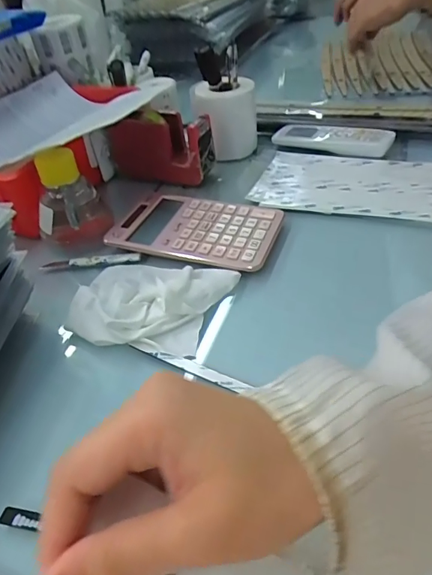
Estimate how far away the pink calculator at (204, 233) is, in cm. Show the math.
Edges: (115, 225), (271, 248)
Real span ≈ 17.5 cm
Span in pixels = √((271 - 115)² + (248 - 225)²) = 158 px
Focal length ≈ 450 px
Distance = focal length · real span / span in pixels = 450 · 17.5 / 158 = 49.8 cm
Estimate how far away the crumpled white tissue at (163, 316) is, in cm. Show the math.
Edges: (66, 327), (239, 274)
Real span ≈ 16.7 cm
Span in pixels = √((239 - 66)² + (327 - 274)²) = 181 px
Distance = focal length · real span / span in pixels = 450 · 16.7 / 181 = 41.5 cm
